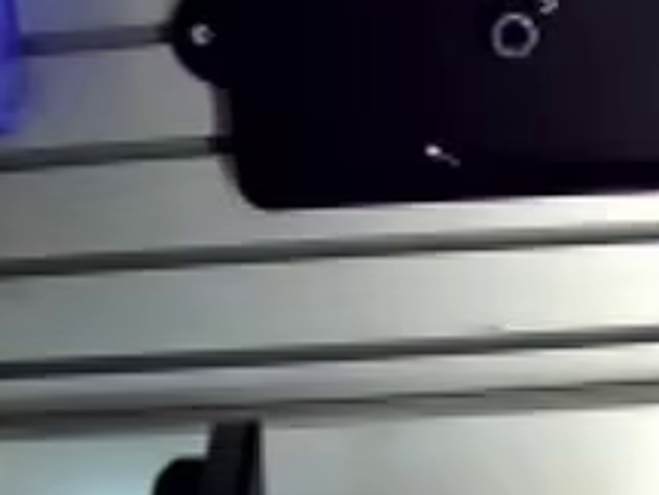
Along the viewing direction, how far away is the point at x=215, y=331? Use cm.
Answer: ~52.9 cm
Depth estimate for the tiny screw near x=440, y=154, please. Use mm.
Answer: ~493 mm
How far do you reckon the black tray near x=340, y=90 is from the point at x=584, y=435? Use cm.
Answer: ~19.9 cm
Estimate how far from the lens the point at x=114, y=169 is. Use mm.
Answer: ~504 mm
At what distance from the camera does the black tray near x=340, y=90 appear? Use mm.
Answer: ~485 mm
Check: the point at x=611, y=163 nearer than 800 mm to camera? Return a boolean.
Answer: true
